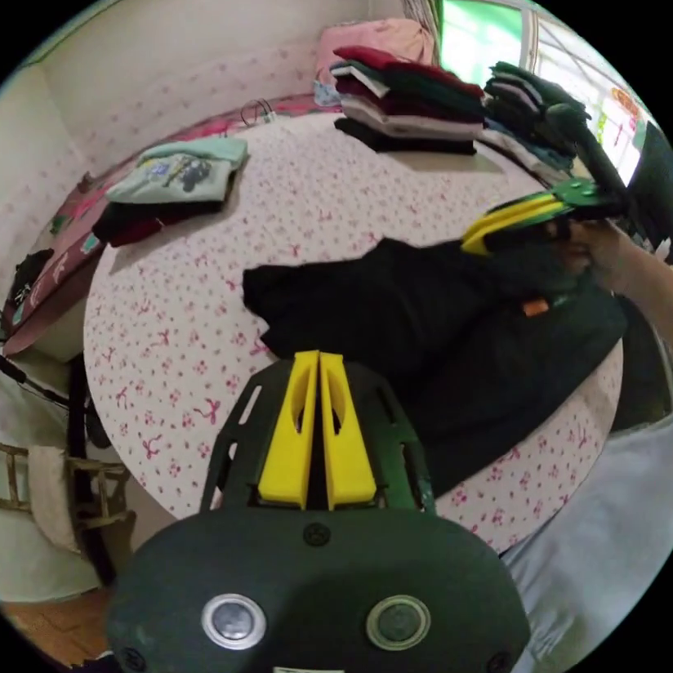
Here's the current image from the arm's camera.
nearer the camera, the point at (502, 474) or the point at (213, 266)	point at (502, 474)
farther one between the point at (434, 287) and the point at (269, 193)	point at (269, 193)
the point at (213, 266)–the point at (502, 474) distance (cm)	58.5
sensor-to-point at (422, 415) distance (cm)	24.8
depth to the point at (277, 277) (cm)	31.9
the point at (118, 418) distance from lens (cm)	26.0
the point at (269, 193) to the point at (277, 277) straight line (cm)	33.6
